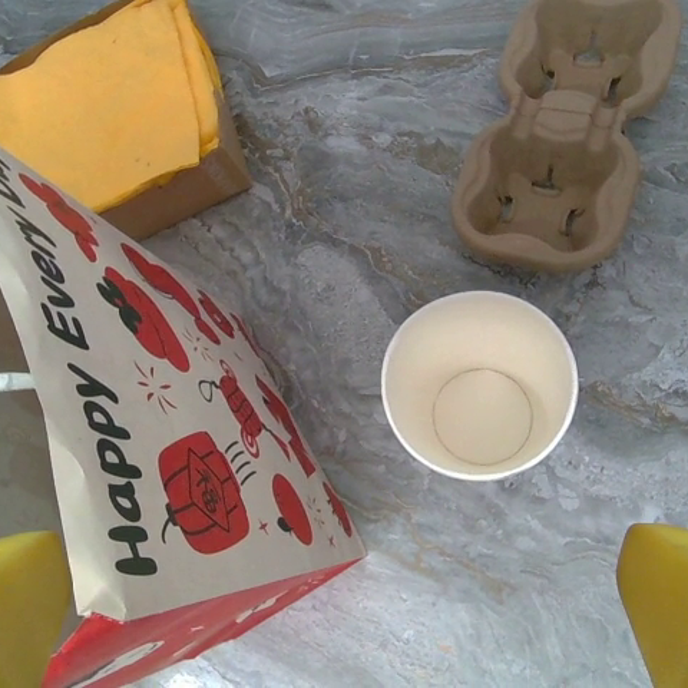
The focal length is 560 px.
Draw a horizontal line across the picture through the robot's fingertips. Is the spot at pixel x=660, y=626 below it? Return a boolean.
True.

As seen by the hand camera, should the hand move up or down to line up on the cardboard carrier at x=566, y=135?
Head up to aim at the cardboard carrier at x=566, y=135.

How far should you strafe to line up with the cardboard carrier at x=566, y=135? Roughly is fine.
My estimate is 15 centimetres right.

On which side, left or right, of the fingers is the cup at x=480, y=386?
Right for the cup at x=480, y=386.

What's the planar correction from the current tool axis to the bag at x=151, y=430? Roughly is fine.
The in-plane displacement from the gripper axis to the bag at x=151, y=430 amounts to 7 centimetres left and 4 centimetres down.

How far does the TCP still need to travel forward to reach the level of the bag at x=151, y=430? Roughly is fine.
Approximately 9 centimetres.

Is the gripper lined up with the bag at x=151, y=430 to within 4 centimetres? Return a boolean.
false

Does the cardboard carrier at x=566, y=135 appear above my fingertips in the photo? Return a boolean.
True.

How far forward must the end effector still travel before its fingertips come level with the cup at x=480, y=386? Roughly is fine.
It's 24 centimetres.

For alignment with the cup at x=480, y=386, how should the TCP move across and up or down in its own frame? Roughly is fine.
To line the gripper up with the cup at x=480, y=386 in its own frame, it should move 9 centimetres right and 10 centimetres down.

